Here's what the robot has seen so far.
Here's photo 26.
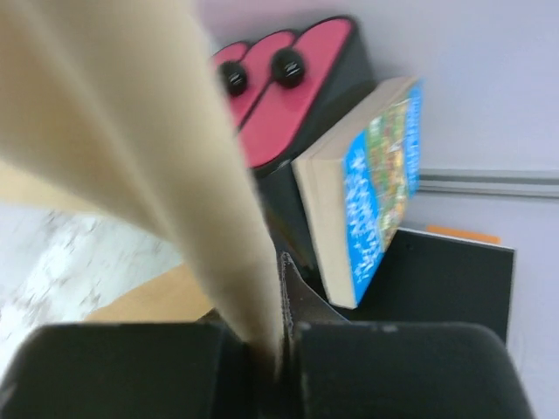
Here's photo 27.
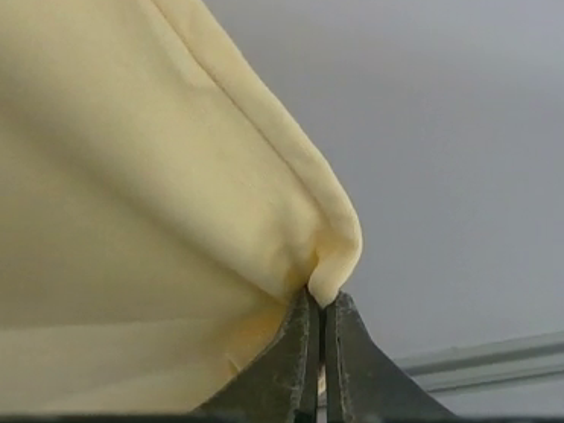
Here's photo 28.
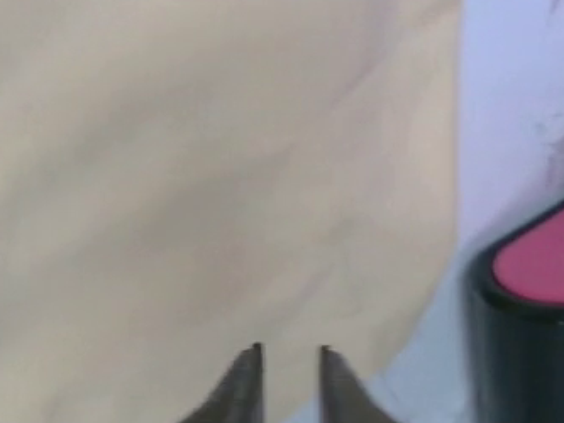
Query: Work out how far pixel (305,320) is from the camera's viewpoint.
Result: The camera depth at pixel (305,320) is 24.2 cm.
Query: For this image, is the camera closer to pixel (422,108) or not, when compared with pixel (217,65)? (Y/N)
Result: N
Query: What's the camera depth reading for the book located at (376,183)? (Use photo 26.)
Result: In camera coordinates, the book located at (376,183) has a depth of 27.8 cm.
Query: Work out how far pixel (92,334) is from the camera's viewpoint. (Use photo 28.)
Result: The z-distance from the camera to pixel (92,334) is 19.7 cm.
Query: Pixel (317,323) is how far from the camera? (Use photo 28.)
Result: Along the camera's viewing axis, pixel (317,323) is 24.5 cm out.
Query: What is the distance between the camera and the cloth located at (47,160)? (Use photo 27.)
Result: From the lens, the cloth located at (47,160) is about 16.8 cm away.
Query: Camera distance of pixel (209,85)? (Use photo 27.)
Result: By my estimate, pixel (209,85) is 15.1 cm from the camera.
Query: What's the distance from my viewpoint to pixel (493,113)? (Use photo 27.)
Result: By my estimate, pixel (493,113) is 32.9 cm from the camera.
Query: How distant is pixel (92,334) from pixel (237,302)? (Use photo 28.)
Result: distance from pixel (237,302) to pixel (92,334) is roughly 5.0 cm
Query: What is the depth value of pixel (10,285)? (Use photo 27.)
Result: From the lens, pixel (10,285) is about 18.2 cm away.
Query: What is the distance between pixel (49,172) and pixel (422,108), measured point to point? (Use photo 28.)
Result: The estimated distance from pixel (422,108) to pixel (49,172) is 13.4 cm.
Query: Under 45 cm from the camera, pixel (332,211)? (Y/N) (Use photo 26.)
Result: Y
